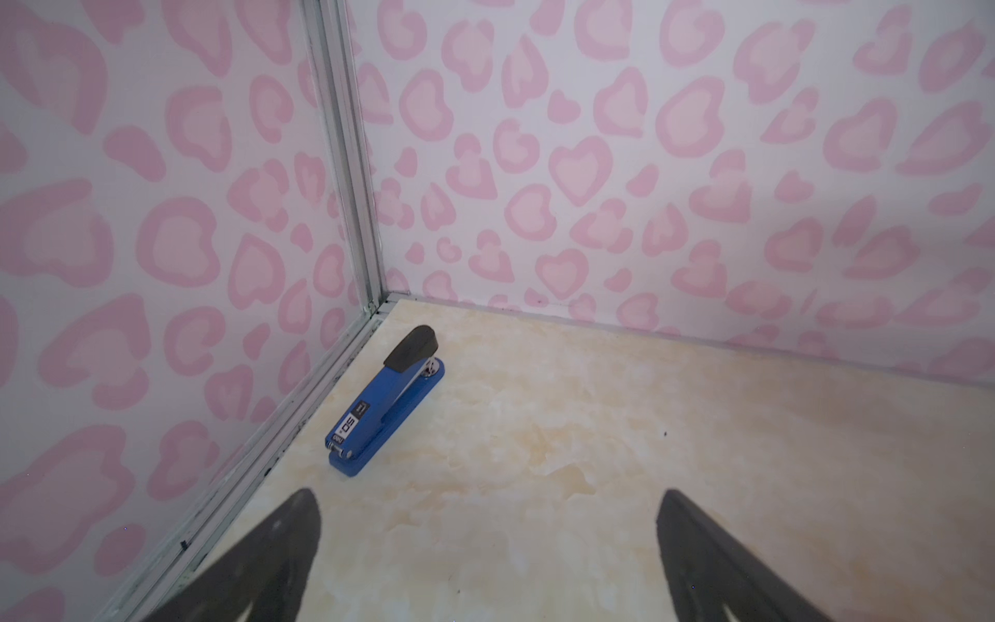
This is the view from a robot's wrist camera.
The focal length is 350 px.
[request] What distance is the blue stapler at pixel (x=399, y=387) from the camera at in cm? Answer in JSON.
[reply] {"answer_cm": 34.4}
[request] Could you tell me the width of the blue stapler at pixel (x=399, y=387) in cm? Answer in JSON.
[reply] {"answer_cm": 5.3}
